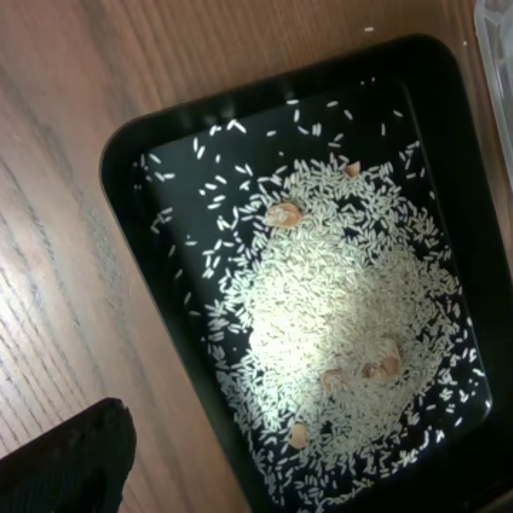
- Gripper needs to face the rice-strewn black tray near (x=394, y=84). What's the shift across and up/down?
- right by 4.3 cm and up by 4.3 cm
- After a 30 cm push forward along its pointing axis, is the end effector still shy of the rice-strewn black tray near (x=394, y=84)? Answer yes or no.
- no
